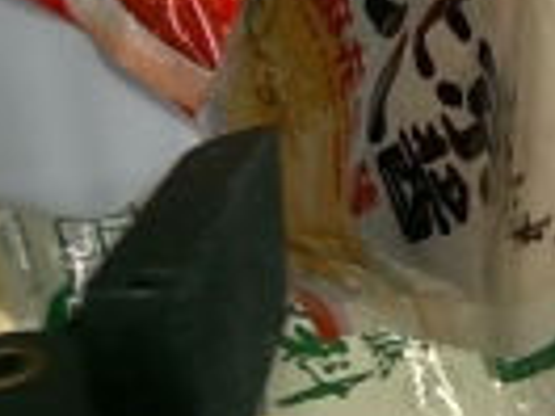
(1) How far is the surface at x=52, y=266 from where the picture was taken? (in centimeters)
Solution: 25.3
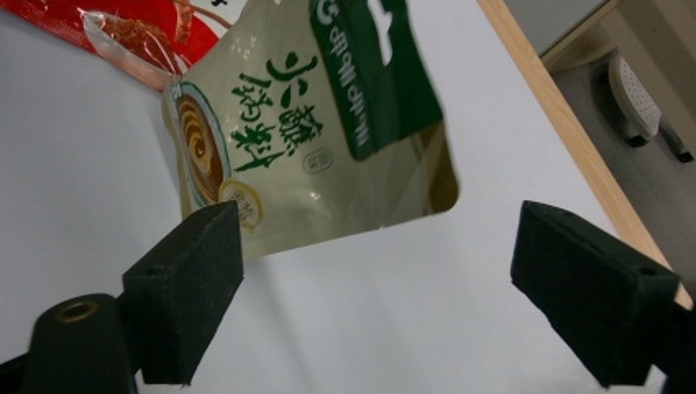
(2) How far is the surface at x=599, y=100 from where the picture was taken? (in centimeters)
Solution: 160.3
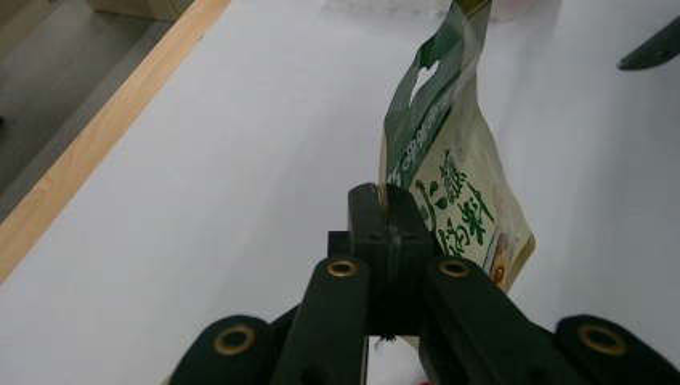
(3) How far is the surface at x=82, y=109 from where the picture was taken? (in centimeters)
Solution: 135.3
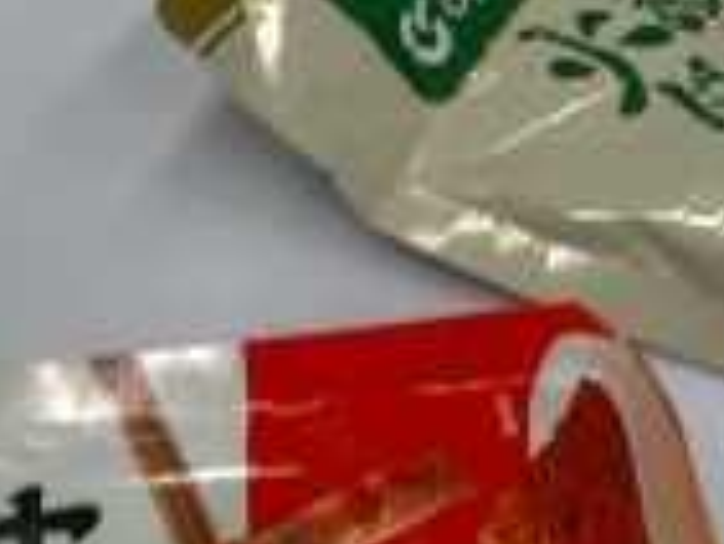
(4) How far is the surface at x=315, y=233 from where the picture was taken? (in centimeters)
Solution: 19.0
